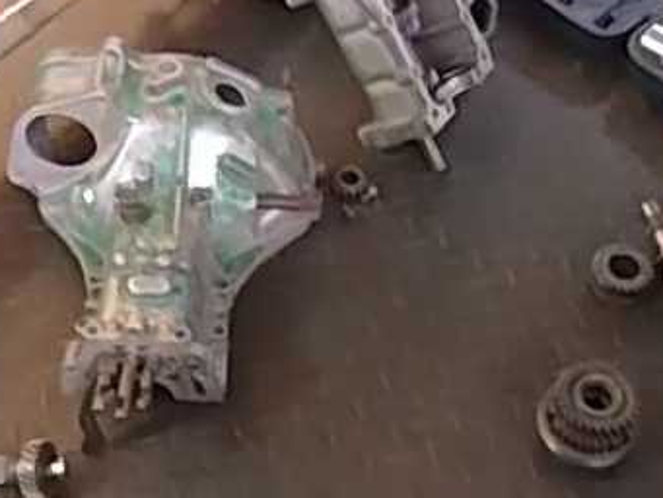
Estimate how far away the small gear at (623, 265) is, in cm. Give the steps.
Endpoints: (589, 268), (656, 268)
True size: about 6.4 cm
Size in the image = 656 - 589 = 67 px
Focal length: about 1080 px
Depth = focal length * true size / size in the image = 1080 * 6.4 / 67 = 103.2 cm
